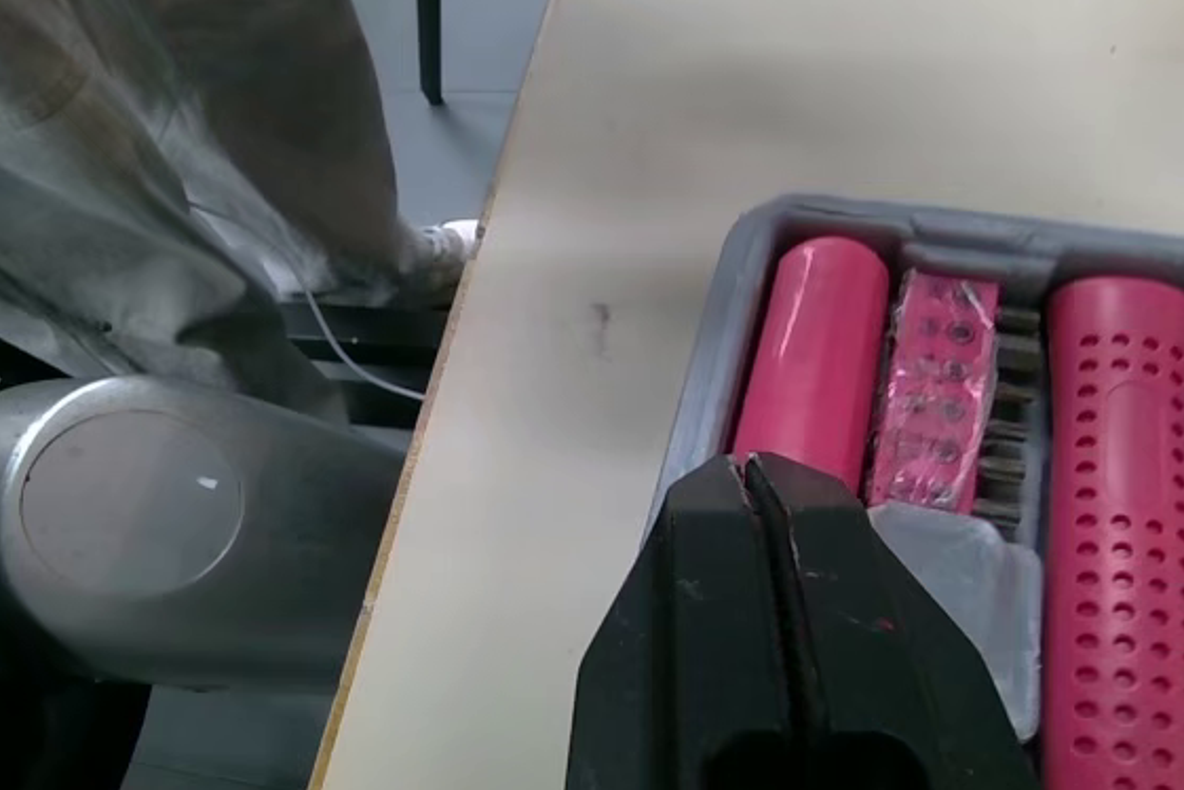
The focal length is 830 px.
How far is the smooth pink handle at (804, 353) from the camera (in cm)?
14.1
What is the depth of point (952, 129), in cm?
18.2
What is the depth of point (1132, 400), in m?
0.130
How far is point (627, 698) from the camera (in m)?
0.062
